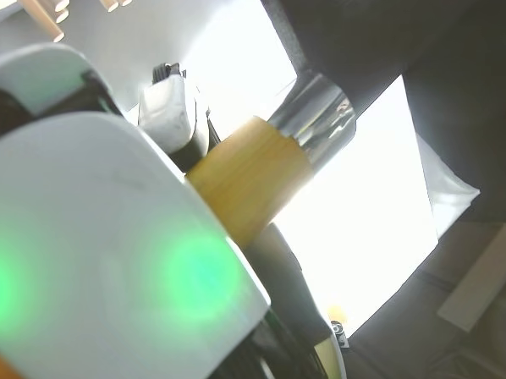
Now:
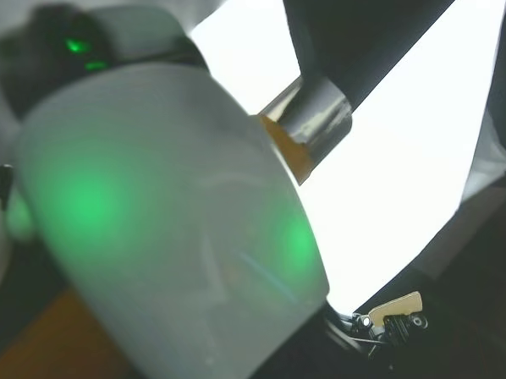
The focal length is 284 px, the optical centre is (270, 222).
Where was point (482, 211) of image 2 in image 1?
out of view
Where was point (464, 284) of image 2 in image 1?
[505, 337]
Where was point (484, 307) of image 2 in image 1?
out of view
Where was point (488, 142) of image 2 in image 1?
[440, 176]
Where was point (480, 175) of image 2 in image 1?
[444, 207]
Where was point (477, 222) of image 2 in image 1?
out of view
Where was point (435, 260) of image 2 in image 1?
[466, 309]
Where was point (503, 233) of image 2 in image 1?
out of view
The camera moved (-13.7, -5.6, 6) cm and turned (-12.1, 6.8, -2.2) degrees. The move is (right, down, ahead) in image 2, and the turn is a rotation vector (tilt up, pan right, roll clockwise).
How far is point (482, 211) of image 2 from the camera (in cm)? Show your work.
Same point in image 1: out of view, so can't triangulate
Depth by eye ≈ 207.7 cm
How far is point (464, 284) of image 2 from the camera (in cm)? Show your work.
Same point in image 1: (505, 337)
Lens distortion: too large to triangulate
Depth by eye ≈ 199.4 cm
